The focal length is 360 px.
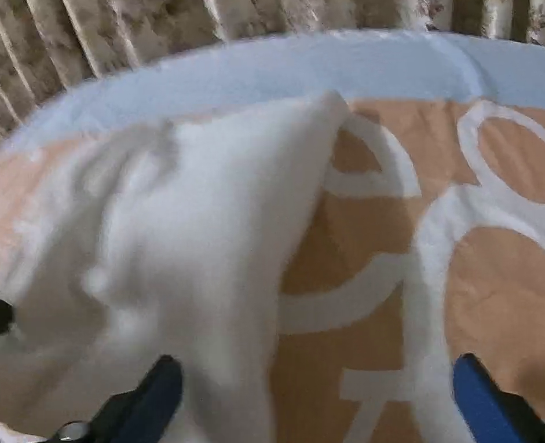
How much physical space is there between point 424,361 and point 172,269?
12.2cm

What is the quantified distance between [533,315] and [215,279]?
15.5 centimetres

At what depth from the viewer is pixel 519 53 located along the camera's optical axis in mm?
361

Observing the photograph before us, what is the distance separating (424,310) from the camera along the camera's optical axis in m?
0.160

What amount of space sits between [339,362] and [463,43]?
0.452m

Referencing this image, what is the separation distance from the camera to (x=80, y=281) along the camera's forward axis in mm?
174

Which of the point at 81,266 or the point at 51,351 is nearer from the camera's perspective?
the point at 51,351

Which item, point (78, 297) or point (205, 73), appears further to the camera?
point (205, 73)

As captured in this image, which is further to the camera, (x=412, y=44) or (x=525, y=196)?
(x=412, y=44)

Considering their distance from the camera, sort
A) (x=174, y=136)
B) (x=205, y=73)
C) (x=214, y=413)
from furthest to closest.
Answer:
(x=205, y=73) > (x=174, y=136) > (x=214, y=413)

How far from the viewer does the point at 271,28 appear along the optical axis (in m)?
0.740

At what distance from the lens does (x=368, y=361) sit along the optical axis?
0.150m

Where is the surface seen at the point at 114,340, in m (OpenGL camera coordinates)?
(-0.075, -0.053, -0.150)

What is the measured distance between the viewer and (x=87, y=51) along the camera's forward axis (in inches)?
30.35

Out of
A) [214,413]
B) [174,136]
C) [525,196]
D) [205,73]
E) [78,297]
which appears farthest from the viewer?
[205,73]

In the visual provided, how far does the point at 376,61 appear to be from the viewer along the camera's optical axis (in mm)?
387

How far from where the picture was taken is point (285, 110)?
238 millimetres

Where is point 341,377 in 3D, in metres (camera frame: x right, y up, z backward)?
(0.030, -0.070, -0.148)

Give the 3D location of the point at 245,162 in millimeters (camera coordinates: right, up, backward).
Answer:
(-15, 32, -191)

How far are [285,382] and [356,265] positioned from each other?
7.4cm

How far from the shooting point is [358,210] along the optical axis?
0.219 metres

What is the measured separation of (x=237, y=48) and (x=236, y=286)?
1.618 feet

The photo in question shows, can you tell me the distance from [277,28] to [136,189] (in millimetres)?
693
